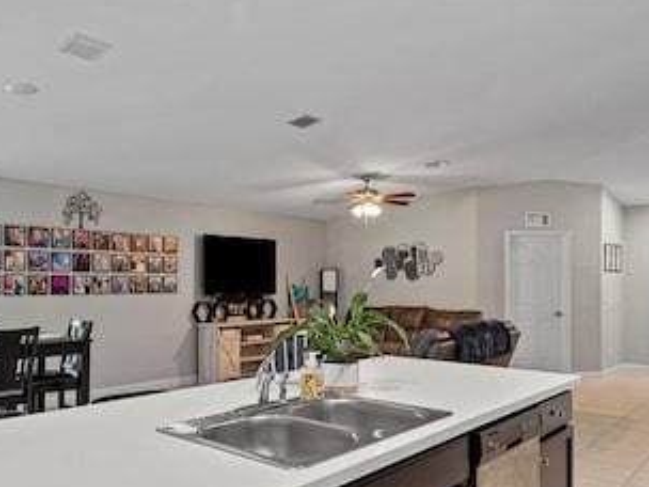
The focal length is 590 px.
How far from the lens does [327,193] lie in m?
7.74

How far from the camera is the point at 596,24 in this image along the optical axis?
3396 mm

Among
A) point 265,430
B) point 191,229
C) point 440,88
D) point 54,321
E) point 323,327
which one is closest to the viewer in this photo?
point 265,430

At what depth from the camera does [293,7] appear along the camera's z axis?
2893mm

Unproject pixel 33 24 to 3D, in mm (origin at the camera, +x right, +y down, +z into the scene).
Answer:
(-1420, -1050, 2797)

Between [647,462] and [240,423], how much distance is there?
373 centimetres

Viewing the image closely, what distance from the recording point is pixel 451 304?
28.3 ft

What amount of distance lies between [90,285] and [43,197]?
1103mm

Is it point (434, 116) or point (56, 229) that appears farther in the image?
point (56, 229)

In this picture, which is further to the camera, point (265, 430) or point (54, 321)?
point (54, 321)

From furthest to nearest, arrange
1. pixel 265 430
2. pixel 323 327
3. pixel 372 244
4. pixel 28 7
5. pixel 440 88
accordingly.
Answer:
pixel 372 244 > pixel 440 88 > pixel 28 7 > pixel 323 327 > pixel 265 430

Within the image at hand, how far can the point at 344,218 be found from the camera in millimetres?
9829

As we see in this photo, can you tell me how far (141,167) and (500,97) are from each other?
3.31m

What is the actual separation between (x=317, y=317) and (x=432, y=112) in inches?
114

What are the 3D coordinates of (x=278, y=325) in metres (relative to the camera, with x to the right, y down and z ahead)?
(-0.71, 1.22, 8.50)

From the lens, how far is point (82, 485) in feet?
3.63

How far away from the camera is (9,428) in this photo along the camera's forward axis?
5.08 ft

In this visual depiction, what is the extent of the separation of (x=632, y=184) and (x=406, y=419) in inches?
290

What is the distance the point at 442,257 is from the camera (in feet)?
28.8

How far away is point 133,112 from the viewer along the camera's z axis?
13.5ft

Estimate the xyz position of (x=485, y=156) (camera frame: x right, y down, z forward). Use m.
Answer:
(1.61, -0.86, 6.38)

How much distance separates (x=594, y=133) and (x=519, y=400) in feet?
13.9
